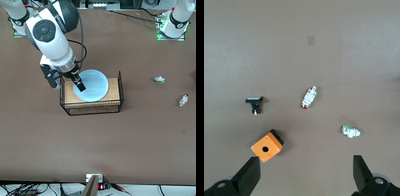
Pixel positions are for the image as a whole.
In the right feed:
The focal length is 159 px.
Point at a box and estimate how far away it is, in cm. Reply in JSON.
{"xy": [266, 145], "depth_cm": 52.9}
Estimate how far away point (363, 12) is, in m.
0.512
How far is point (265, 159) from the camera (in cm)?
53.8
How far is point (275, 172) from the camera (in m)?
0.621
